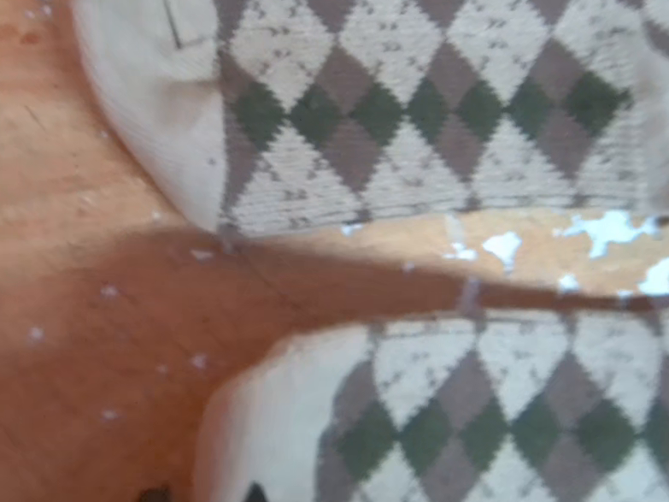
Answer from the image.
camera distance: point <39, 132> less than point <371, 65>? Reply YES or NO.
YES
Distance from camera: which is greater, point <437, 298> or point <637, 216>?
point <637, 216>
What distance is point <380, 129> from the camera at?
13.4 cm
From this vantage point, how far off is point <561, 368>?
15.2 cm
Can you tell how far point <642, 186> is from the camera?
15.9 cm
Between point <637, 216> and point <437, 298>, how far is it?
6.5 cm
